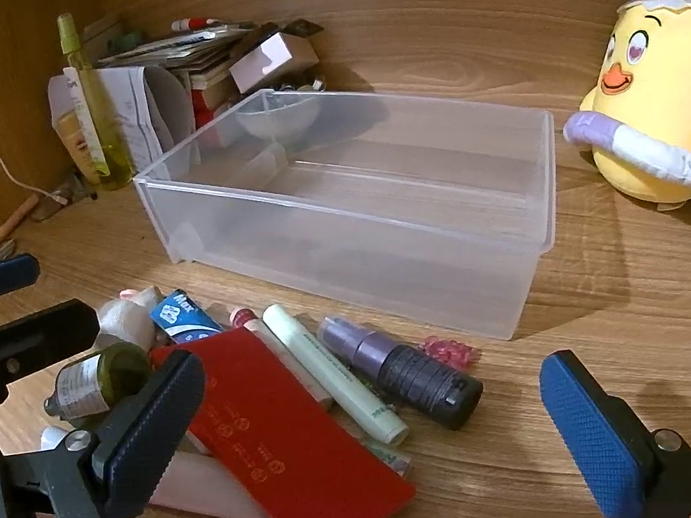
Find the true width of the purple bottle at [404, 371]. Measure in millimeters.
Best guess: 26mm.
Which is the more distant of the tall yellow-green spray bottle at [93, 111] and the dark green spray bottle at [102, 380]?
It would be the tall yellow-green spray bottle.
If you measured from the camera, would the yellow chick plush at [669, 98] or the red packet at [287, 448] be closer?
That's the red packet.
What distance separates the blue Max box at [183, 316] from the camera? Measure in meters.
The depth is 0.221m.
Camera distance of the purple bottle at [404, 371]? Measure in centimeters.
That's 17.4cm.
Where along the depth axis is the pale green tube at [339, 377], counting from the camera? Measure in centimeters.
Roughly 18.6cm from the viewpoint.
